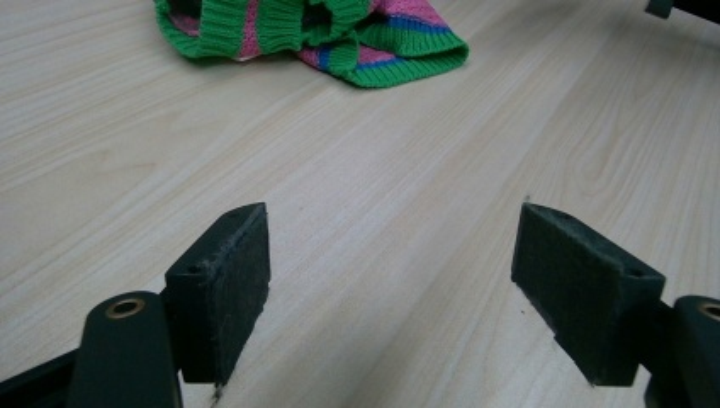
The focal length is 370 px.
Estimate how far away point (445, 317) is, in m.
0.145
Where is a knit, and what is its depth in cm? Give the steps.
Pixel: (381, 43)
Edge pixels: (172, 44), (466, 44)
Size in pixels = 466 - 172 = 294 px
Actual size ≈ 18.2 cm
Depth = focal length * actual size / size in pixels = 370 * 18.2 / 294 = 22.9 cm
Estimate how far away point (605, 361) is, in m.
0.068
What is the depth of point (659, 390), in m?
0.061
